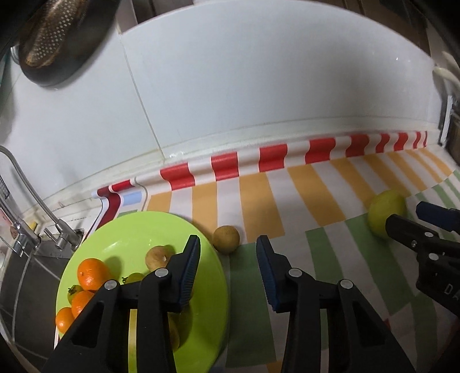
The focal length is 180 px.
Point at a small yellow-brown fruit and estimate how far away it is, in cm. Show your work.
Pixel: (226, 237)
Edge pixels: (216, 229), (235, 248)
Size in the image = sqrt((235 - 216)^2 + (248 - 229)^2) = 27 px
Actual size ≈ 2.6 cm
Depth = focal length * actual size / size in the image = 180 * 2.6 / 27 = 17.3 cm
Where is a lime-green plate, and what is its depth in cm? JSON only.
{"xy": [122, 242], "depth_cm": 18.7}
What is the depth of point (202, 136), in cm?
23.7
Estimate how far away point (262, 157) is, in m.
0.230
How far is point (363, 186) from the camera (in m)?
0.186
